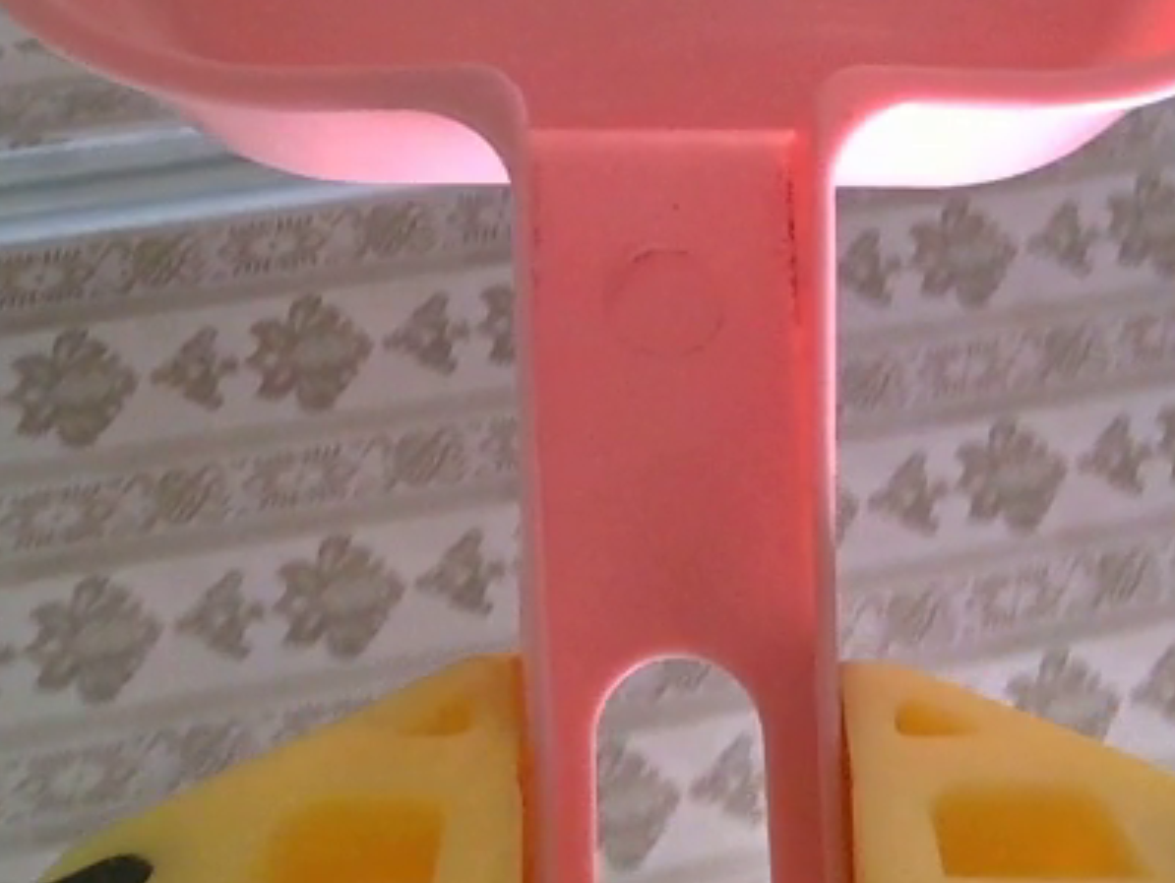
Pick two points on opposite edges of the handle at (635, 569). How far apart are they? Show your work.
Real size ~ 2.2 cm
Endpoints: (529, 571), (830, 568)
Size in pixels = sqrt((830 - 529)**2 + (571 - 568)**2) = 301 px
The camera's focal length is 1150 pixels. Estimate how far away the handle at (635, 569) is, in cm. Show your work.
Distance = focal length * real size / size in pixels = 1150 * 2.2 / 301 = 8.4 cm
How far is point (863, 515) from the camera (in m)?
0.689
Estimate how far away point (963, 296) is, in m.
0.723
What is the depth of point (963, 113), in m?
0.091
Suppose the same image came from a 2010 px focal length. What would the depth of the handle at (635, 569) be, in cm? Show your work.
Distance = focal length * real size / size in pixels = 2010 * 2.2 / 301 = 14.7 cm
